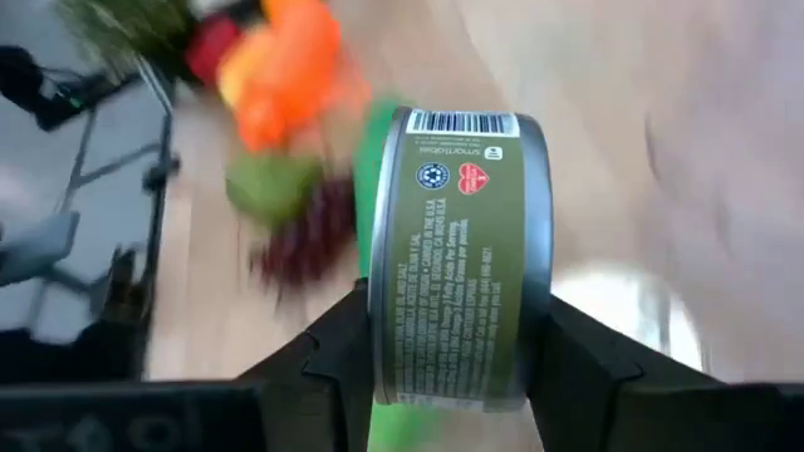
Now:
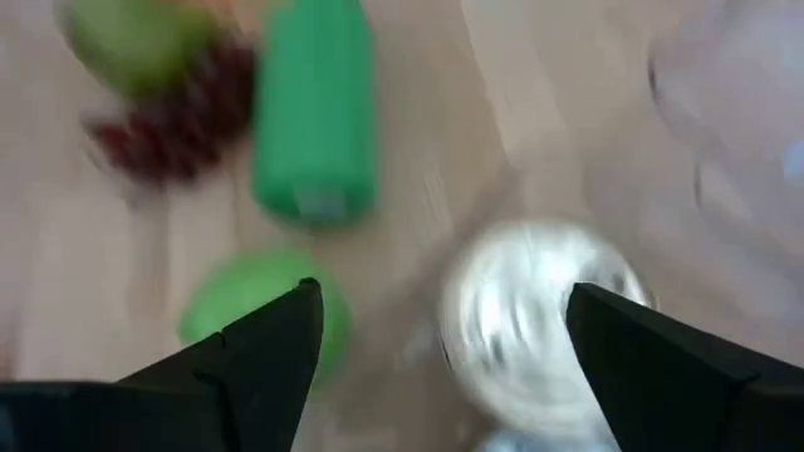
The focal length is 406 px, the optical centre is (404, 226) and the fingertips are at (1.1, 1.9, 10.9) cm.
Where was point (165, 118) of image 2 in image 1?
[296, 240]
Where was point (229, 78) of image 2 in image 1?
[333, 205]
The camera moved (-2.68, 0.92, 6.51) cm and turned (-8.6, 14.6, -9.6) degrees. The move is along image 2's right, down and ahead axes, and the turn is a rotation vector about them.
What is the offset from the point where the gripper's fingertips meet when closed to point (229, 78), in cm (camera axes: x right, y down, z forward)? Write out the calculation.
Match in image 1: (333, 205)
Lens distortion: small
Without the rotation = (333, 205) rotated by (8.6, -14.6, 9.6) degrees = (227, 116)
Disparity in y = 116 − 78 = 38 px
Pixels from centre = 116 − 226 = -110 px
Depth = (focal length × move down − pixels from centre × move ahead) / disparity = (406 × 0.92 − (-110) × 6.51) / 38 = (373.52 − (-716.1)) / 38 = 1089.62 / 38 = 28.7 cm
Right of the camera ≈ -12.5 cm
Down from the camera ≈ -10.6 cm
From the fingertips = (right, down, depth) − fingertips = (-12.5, -10.6, 28.7) − (1.1, 1.9, 10.9) = (-13.6, -12.5, 17.8) cm
Would closing now pinch that exact spot? no
